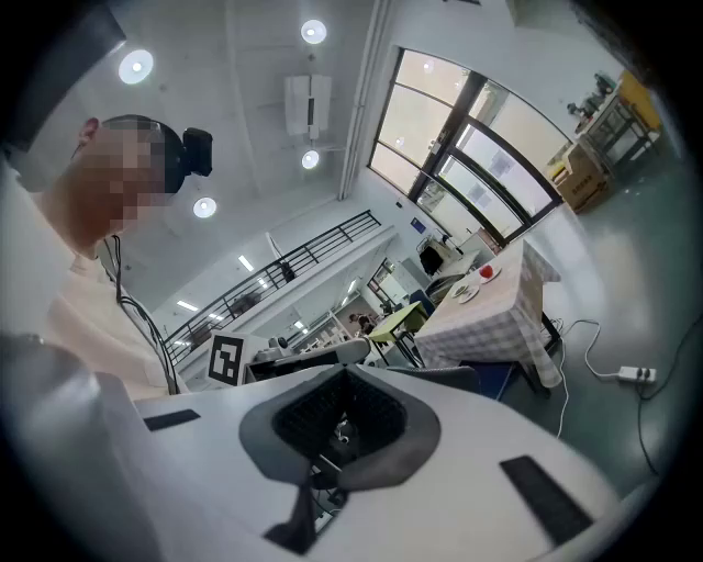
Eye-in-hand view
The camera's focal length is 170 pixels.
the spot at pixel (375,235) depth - 472.3 cm
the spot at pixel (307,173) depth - 457.7 cm
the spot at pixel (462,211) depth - 331.5 cm
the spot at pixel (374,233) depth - 473.1 cm
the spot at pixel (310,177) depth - 477.5 cm
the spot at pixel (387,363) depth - 279.0 cm
